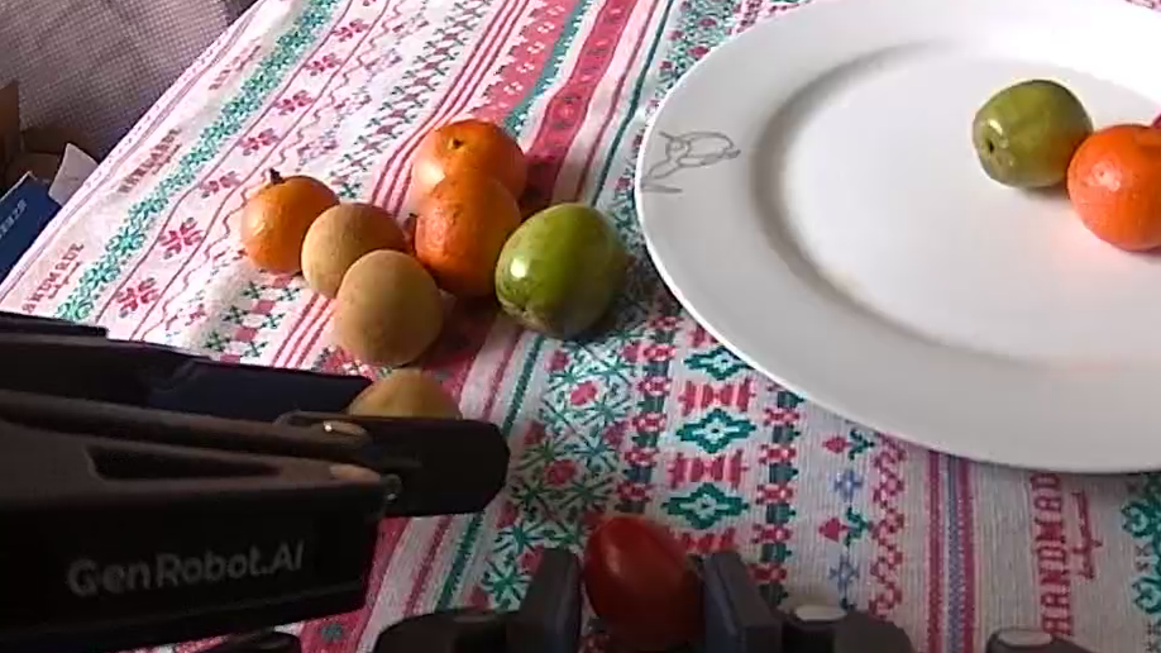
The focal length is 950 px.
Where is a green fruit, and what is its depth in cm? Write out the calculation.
Position in the image: (564, 262)
Edges: (524, 324), (599, 213)
Apparent size = √((599 − 524)² + (324 − 213)²) = 134 px
Actual size ≈ 3.2 cm
Distance from the camera = focal length × actual size / apparent size = 950 × 3.2 / 134 = 22.7 cm
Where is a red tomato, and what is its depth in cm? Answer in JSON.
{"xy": [641, 582], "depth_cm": 14.6}
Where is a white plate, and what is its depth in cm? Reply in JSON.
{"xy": [817, 199], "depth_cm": 24.2}
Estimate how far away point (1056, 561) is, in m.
0.16
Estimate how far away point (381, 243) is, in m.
0.24
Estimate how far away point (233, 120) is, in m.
0.35
